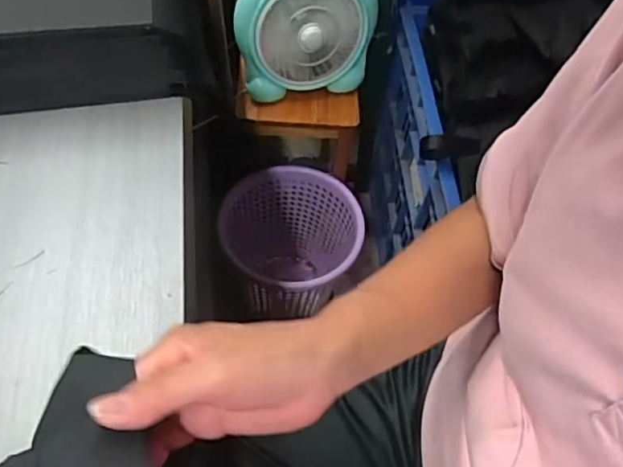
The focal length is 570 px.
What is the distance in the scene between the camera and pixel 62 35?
0.518m

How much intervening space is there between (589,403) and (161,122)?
45.9 cm

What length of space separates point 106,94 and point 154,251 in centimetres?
19.2

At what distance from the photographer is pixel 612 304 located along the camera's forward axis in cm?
25.4

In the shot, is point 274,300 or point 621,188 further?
point 274,300

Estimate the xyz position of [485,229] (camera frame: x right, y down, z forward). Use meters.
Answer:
(0.123, -0.003, 0.415)

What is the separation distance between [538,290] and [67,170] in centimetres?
42.1

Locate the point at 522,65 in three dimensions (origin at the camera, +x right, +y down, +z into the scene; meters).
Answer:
(0.311, -0.247, 0.863)

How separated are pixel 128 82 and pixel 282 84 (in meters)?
0.465

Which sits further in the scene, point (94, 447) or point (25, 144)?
point (25, 144)

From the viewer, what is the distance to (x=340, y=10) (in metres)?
0.947

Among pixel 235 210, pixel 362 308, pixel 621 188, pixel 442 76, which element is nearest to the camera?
pixel 621 188

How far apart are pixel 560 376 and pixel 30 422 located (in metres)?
0.347

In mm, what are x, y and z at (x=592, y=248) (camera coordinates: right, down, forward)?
(128, 7, 269)

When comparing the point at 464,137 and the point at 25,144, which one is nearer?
the point at 25,144

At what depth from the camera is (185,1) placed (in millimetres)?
618

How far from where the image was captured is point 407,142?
44.66 inches

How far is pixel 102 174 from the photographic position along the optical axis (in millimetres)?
530

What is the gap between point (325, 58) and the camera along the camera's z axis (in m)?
0.992

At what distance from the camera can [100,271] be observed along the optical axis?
0.475m

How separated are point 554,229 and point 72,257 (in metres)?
0.373

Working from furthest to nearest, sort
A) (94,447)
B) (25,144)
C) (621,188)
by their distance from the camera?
(25,144), (94,447), (621,188)

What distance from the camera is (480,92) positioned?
2.817 feet
